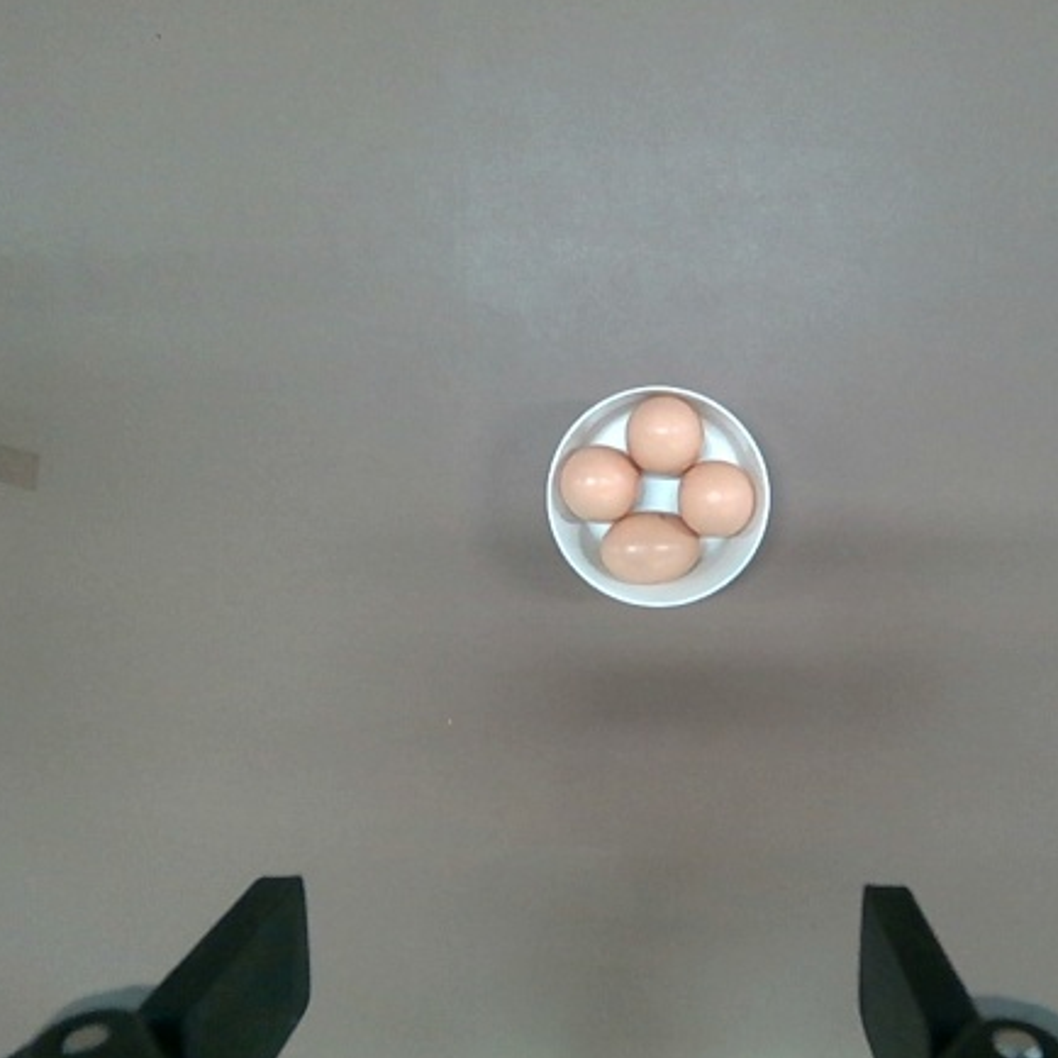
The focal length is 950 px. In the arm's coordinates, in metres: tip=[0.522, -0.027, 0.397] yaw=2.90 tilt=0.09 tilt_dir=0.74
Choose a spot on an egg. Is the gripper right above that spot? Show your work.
Egg: pixel (644, 549)
Spot straight below the gripper: (659, 546)
Offset right in the image ≈ -0.008 m
Offset up in the image ≈ -0.001 m
Image right, in the arm's axes = (cos(yaw), sin(yaw)) = (cos(2.90), sin(2.90)) = (-0.971, 0.239)
Image up, in the arm's axes = (-sin(yaw), cos(yaw)) = (-0.239, -0.971)
Move = offset right × image right + offset up × image up = -0.008 × (-0.971, 0.239) + (-0.001) × (-0.239, -0.971) = (0.008, -0.001) m
Target = tip + move = (0.522, -0.027) + (0.008, -0.001) = (0.530, -0.028) m
Length of the move = √(0.008² + (-0.001)²) = 0.008 m
Lined up (within 0.02 m)? 0.008 < 0.02, so yes
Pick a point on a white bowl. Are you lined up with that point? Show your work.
White bowl: pixel (603, 427)
Spot straight below the gripper: (659, 546)
Offset right in the image ≈ -0.031 m
Offset up in the image ≈ 0.063 m
Image right, in the arm's axes = (cos(yaw), sin(yaw)) = (cos(2.90), sin(2.90)) = (-0.971, 0.239)
Image up, in the arm's axes = (-sin(yaw), cos(yaw)) = (-0.239, -0.971)
Move = offset right × image right + offset up × image up = -0.031 × (-0.971, 0.239) + 0.063 × (-0.239, -0.971) = (0.015, -0.069) m
Target = tip + move = (0.522, -0.027) + (0.015, -0.069) = (0.537, -0.096) m
Length of the move = √(0.015² + (-0.069)²) = 0.071 m
Lined up (within 0.02 m)? 0.071 ≥ 0.02, so no
